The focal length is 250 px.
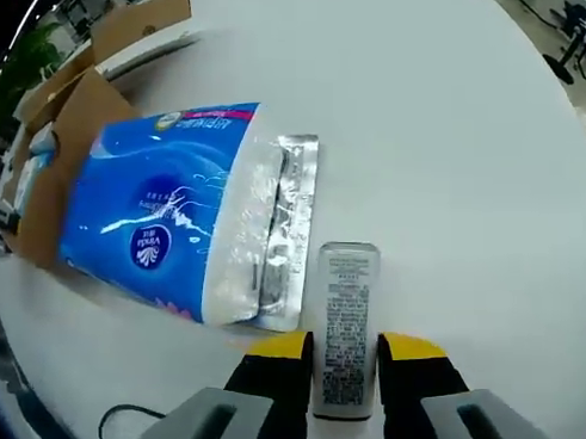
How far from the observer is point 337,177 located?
0.490ft

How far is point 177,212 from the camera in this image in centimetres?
8.8

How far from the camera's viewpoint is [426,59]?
0.169 meters

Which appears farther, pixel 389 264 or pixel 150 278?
pixel 389 264

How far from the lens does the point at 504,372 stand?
9.3cm

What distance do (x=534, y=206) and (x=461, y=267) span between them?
3.14 inches

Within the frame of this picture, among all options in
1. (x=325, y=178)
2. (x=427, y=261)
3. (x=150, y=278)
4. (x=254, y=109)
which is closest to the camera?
(x=150, y=278)

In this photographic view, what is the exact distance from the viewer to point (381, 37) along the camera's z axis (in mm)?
186

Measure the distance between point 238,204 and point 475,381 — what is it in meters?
0.164

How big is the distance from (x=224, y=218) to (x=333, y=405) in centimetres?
9.2

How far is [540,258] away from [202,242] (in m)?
0.195

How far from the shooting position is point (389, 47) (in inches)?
7.07

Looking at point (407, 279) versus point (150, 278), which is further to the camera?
point (407, 279)

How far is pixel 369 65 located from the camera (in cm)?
17.5

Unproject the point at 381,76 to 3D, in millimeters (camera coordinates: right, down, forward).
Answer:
(66, -115, 169)

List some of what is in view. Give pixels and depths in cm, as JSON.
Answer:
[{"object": "white worktop", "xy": [462, 146], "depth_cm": 13.9}, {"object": "small white tube", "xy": [346, 325], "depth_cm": 9.4}, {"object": "soft blue tissue pack", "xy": [164, 223], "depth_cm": 8.7}]

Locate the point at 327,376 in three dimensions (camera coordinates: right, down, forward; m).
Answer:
(0.012, 0.067, 0.092)

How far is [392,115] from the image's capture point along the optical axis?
0.156 meters
